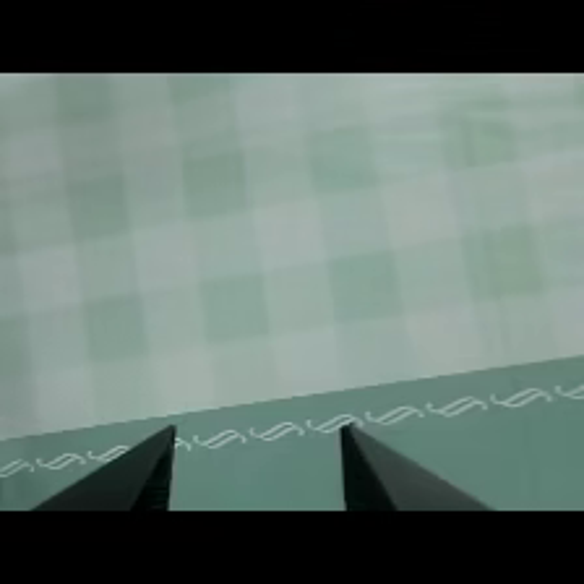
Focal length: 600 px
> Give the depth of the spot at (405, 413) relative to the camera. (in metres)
0.354 m.
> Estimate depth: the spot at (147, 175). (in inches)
15.7 in.
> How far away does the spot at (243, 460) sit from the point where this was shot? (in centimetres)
36.7 cm.
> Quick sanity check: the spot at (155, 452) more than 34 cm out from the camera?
No.
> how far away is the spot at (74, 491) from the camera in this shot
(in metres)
0.141 m.
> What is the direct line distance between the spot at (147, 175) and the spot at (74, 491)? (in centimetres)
29.5 cm.
